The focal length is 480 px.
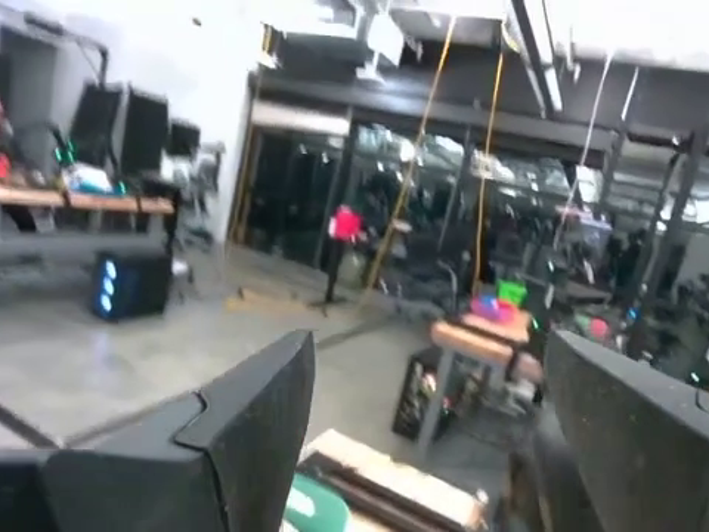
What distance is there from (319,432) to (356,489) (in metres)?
1.860

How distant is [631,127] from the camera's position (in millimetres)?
4236

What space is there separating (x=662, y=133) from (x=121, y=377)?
4.678 metres

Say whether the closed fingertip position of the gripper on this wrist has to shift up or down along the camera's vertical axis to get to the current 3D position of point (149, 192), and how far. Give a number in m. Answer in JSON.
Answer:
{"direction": "up", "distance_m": 0.579}

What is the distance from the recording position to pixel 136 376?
2.810 meters

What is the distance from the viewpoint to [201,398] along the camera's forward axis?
7.4 centimetres

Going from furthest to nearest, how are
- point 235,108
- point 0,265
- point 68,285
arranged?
point 235,108 → point 68,285 → point 0,265

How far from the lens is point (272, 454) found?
0.079 m

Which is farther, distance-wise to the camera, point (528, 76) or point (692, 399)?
point (528, 76)

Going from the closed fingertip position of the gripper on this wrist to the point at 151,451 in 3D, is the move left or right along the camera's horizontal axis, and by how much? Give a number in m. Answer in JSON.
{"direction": "left", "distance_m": 0.043}

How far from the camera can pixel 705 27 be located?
10.693 feet

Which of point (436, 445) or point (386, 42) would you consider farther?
point (386, 42)

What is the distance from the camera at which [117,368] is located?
284.3cm

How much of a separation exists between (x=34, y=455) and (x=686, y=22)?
174.99 inches

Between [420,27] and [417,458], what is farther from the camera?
[420,27]

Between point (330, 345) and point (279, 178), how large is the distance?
2.621 m

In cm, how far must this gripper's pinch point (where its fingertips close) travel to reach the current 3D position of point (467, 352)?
196.5

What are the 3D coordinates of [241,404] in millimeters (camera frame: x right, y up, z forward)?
(-16, -20, 70)

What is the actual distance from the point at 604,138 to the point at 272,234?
3.772 meters

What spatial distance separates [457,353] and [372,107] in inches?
149.97

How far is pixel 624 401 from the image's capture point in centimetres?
7.3

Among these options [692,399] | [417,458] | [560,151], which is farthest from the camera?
[560,151]

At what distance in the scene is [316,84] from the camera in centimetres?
548.9

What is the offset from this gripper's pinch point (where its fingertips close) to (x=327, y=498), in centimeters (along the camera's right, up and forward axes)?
(-5.4, -28.5, 51.9)

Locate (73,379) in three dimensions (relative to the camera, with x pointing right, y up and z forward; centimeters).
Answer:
(-148.6, -60.1, 264.2)

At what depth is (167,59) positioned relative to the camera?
4641mm

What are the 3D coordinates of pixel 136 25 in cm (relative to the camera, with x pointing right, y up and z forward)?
(-189.3, 209.8, 433.3)
